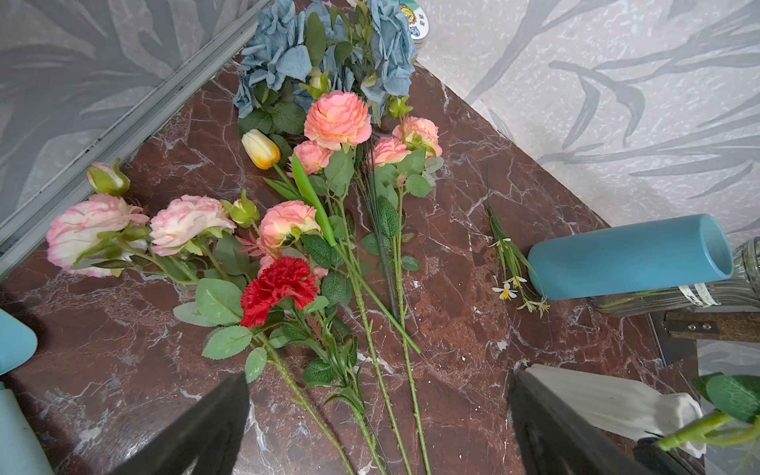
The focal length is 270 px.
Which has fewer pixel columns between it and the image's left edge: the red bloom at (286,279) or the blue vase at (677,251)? The red bloom.
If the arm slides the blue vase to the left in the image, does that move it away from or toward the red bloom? Toward.
